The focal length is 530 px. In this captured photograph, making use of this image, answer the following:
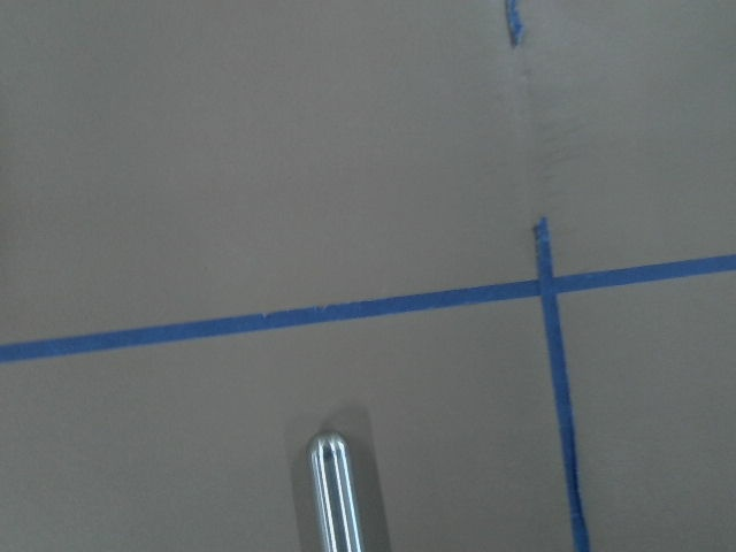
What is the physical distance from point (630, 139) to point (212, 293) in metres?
0.264

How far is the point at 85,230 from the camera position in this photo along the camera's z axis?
0.969ft

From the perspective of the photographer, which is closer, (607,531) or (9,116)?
(9,116)

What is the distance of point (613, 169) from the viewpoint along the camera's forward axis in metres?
0.321

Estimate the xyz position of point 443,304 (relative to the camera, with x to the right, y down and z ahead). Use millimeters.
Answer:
(43, 15, 311)

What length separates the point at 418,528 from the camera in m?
0.306

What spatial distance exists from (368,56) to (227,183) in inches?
4.34

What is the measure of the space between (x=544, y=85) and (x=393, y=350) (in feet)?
0.595

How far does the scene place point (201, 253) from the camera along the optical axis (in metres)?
0.300

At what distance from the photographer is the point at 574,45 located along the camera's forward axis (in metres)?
0.322

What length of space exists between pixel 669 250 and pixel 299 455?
25.1cm

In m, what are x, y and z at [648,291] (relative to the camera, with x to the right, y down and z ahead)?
(0.168, 0.007, 0.321)

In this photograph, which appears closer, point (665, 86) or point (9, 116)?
point (9, 116)

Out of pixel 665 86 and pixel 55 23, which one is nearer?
pixel 55 23

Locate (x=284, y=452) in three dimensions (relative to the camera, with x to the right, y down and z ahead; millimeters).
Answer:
(-47, 98, 301)

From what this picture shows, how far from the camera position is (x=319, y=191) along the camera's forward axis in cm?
30.7

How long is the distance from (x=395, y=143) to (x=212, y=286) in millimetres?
133

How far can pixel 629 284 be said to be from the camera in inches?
12.62

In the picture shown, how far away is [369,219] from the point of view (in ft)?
1.013

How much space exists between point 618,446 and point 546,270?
0.371ft

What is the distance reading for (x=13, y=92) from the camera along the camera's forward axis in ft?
0.965
